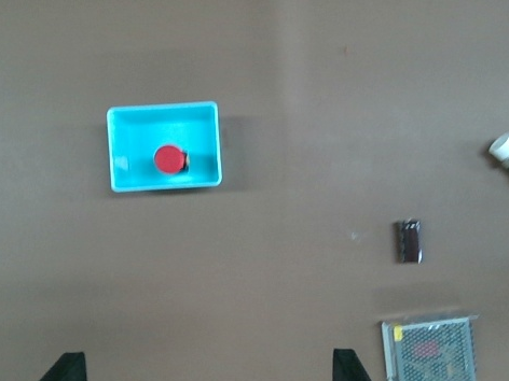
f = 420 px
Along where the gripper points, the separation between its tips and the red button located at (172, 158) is 14.9 in.
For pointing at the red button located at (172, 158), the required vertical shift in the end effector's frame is up.
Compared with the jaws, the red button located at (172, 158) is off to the left.
